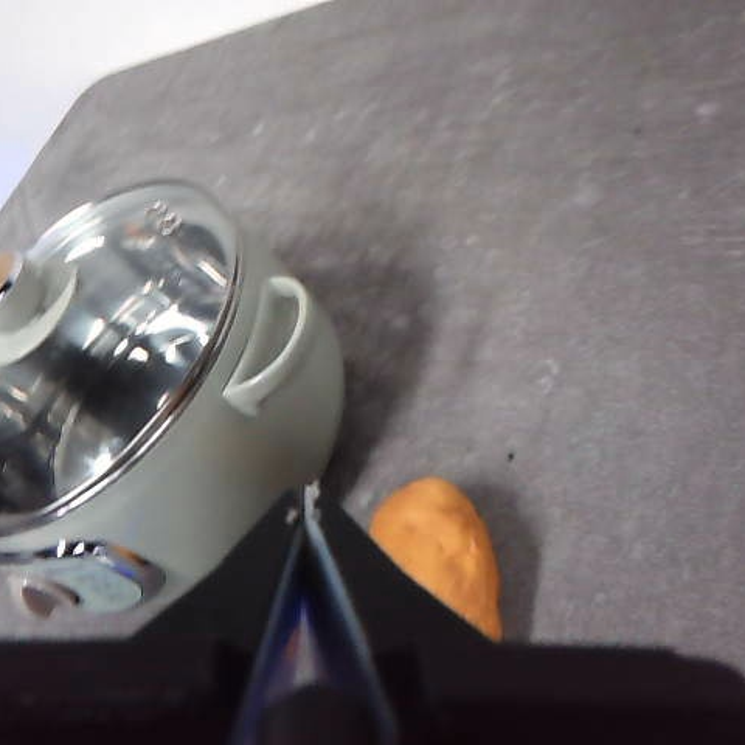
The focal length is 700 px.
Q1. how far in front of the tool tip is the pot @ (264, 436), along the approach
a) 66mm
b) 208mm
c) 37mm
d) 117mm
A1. b) 208mm

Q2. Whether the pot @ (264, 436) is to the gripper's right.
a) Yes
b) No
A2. b) No

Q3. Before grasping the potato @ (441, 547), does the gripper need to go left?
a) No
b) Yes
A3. a) No

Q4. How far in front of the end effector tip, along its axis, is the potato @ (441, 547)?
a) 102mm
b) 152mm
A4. b) 152mm

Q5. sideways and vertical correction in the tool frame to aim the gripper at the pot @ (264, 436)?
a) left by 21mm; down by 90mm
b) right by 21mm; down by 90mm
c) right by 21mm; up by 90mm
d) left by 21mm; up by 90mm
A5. a) left by 21mm; down by 90mm

